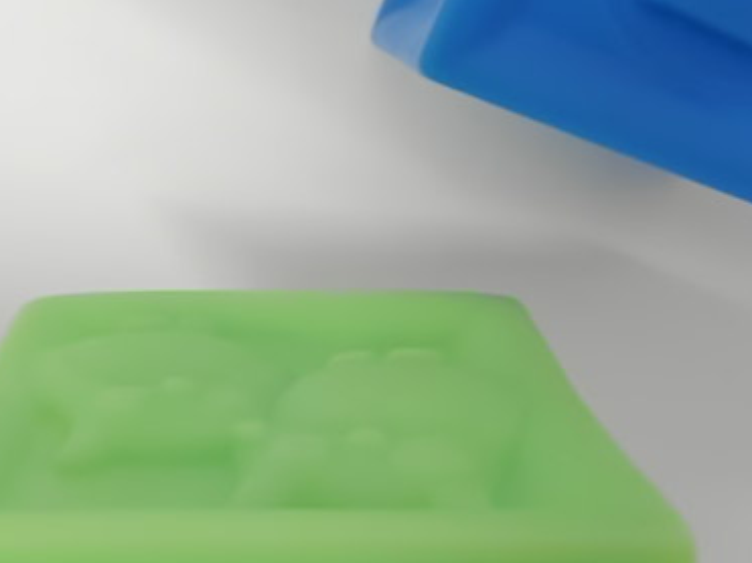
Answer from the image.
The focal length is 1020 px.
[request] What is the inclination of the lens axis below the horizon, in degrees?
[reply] 74
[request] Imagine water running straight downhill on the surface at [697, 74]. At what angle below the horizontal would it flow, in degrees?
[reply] 3
